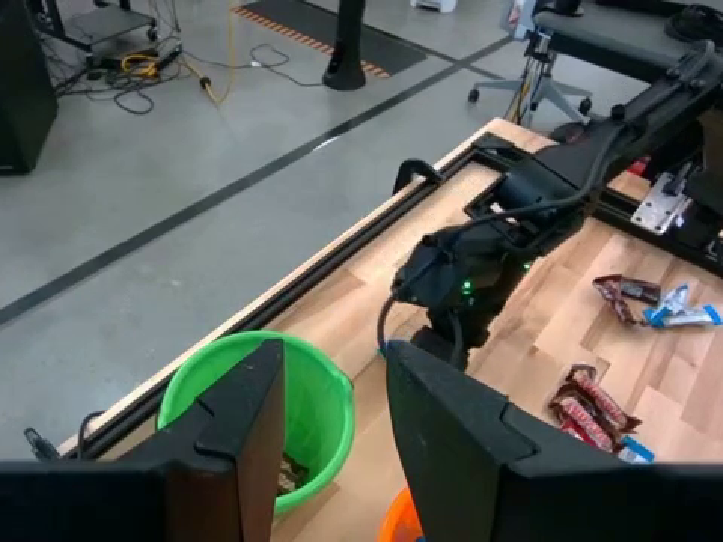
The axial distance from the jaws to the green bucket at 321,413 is 0.30 metres.
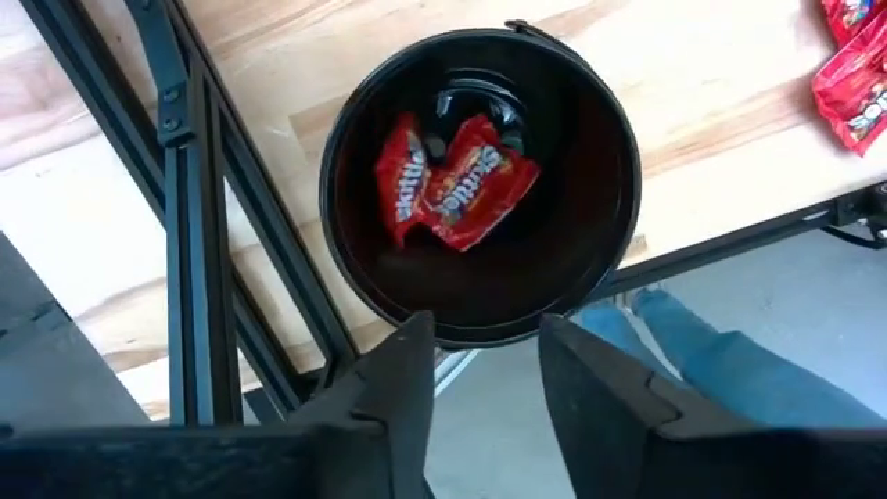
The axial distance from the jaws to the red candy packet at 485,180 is 0.19 metres.
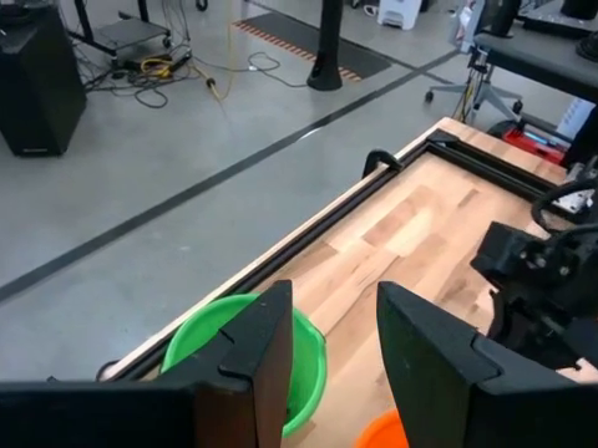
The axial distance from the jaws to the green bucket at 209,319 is 0.30 metres.
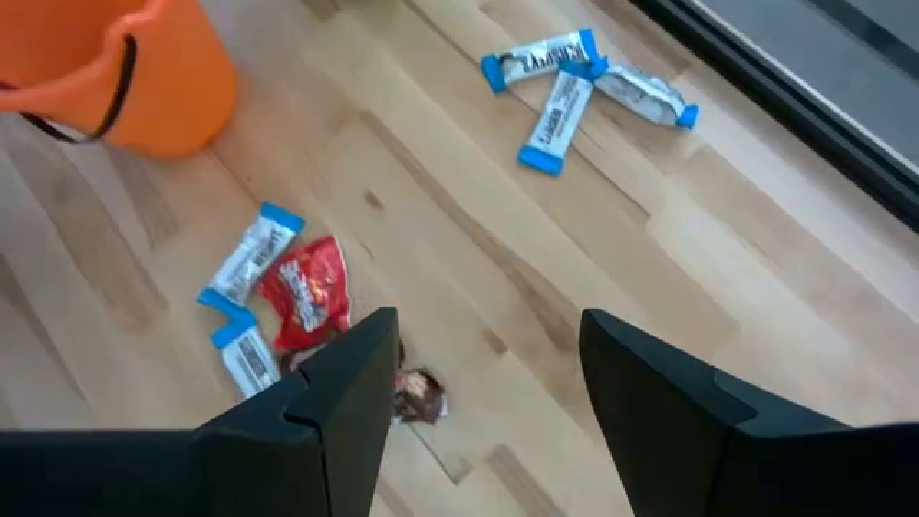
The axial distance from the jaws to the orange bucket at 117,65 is 0.18 metres.
